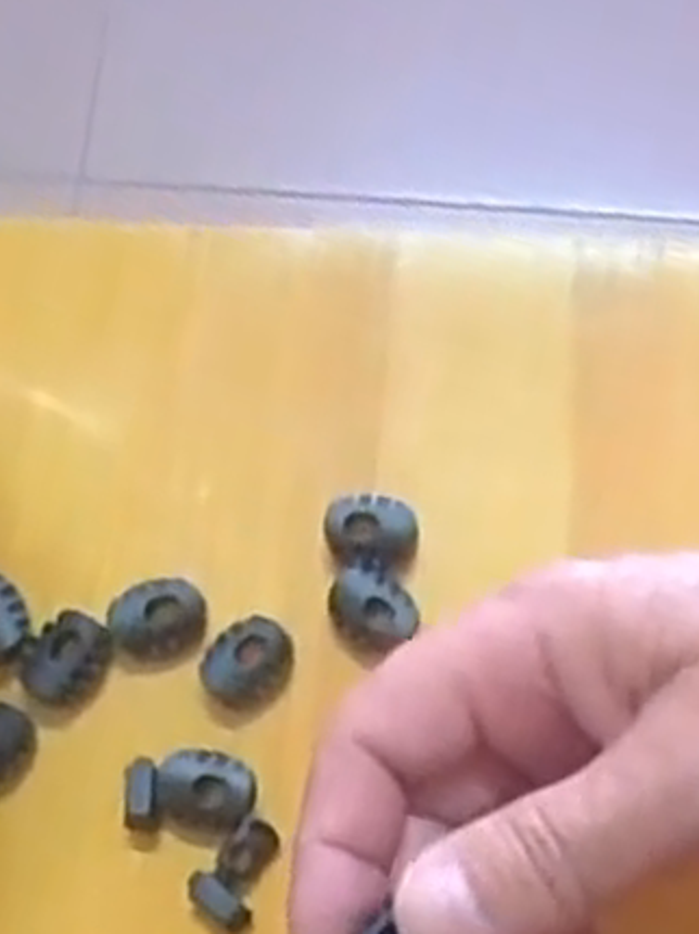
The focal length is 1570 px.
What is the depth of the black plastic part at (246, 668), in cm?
36.8
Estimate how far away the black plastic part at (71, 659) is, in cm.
36.7
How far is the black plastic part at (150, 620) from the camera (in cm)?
37.2
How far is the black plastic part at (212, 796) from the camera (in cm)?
36.0
